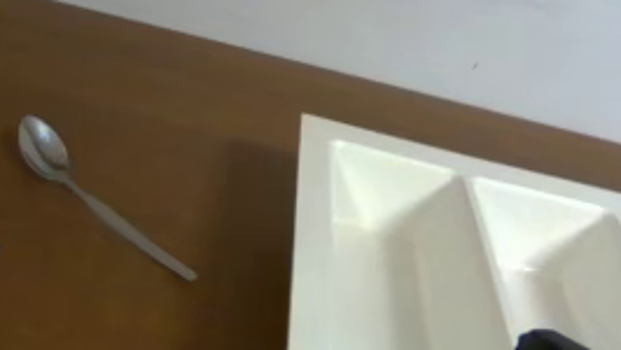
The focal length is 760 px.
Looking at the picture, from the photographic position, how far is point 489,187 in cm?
43.4

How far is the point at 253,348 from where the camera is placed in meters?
0.350

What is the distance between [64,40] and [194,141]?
154mm

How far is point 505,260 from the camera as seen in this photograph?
454 millimetres

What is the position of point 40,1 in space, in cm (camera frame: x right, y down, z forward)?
(-22.6, -14.6, 60.2)

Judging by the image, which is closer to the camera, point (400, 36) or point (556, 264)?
point (556, 264)

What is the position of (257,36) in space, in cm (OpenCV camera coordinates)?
(-4.3, -11.2, 61.3)

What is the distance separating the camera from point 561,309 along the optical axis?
436 mm

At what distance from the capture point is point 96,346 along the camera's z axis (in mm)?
322

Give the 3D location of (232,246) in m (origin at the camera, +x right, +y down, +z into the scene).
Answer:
(-0.042, 0.037, 0.405)

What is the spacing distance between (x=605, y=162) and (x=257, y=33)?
0.901 ft

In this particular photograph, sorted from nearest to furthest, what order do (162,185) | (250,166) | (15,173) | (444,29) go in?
(15,173), (162,185), (250,166), (444,29)

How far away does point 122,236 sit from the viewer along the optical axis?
0.386 metres

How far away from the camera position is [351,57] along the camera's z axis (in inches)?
24.29

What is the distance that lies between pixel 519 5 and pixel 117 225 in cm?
35.2

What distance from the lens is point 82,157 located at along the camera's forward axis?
43.3cm

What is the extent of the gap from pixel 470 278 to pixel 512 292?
65 mm

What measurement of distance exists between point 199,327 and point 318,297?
0.069 m

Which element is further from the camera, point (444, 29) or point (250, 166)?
point (444, 29)

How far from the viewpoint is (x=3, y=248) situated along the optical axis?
35.2 cm

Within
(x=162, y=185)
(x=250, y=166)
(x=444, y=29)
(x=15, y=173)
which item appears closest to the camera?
(x=15, y=173)

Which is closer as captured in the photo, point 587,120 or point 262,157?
point 262,157

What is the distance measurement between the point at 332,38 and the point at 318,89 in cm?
4.7
